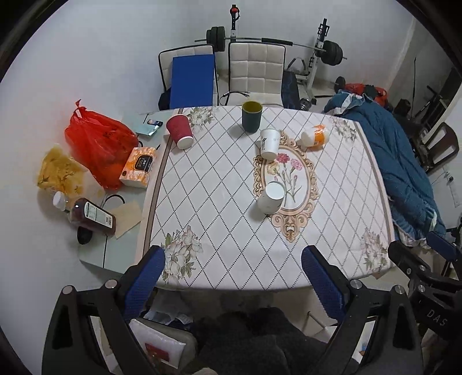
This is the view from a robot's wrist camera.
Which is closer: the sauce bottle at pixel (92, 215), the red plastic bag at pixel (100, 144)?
The sauce bottle, by the look of it.
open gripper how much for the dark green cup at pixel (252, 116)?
About 67 mm.
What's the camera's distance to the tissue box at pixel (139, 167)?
Approximately 525 mm.
